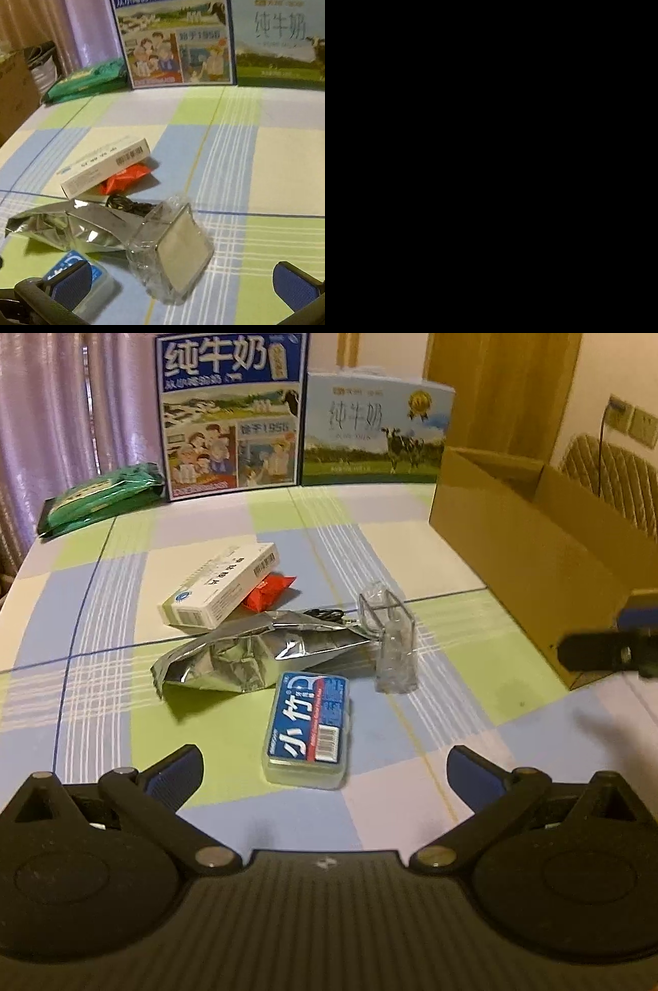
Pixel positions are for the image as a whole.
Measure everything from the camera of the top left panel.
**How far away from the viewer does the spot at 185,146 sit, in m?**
0.407 m.

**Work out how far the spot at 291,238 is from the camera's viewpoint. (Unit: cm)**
It's roughly 25.6 cm from the lens.

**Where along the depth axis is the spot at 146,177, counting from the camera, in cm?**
Depth: 37.2 cm.

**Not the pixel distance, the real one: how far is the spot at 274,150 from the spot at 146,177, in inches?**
Somewhere around 7.0 in.

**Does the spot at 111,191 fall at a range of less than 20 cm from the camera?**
no

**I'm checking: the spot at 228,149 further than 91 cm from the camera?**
no

